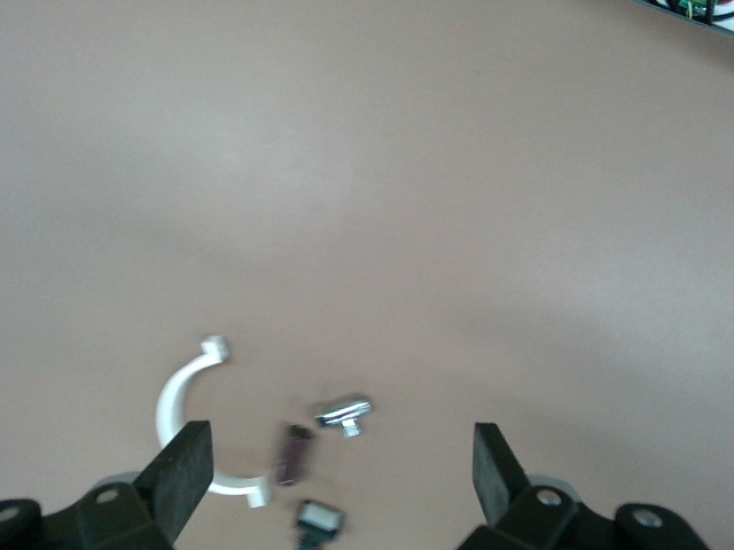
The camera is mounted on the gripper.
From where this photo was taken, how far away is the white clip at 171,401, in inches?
The camera is 19.9 inches from the white clip at 171,401.
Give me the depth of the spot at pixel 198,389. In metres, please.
0.518 metres, roughly.
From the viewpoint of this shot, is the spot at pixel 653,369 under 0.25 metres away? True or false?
False
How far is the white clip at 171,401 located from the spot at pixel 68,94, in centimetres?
About 36.9 centimetres, straight-line.
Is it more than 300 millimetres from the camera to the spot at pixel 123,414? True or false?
True
